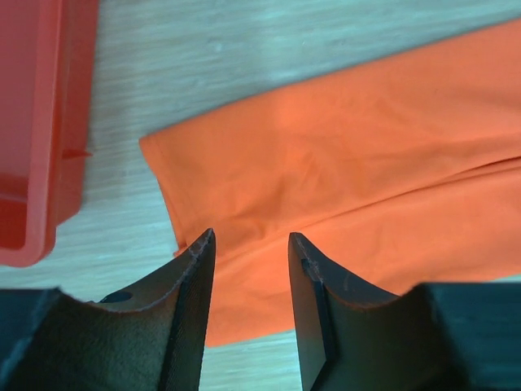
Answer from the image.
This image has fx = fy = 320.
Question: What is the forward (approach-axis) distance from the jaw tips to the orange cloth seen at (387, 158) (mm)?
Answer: 119 mm

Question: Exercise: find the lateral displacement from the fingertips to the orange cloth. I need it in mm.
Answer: 113 mm right

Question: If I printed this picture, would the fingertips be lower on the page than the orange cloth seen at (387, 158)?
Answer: yes

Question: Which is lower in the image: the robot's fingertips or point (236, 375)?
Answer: point (236, 375)

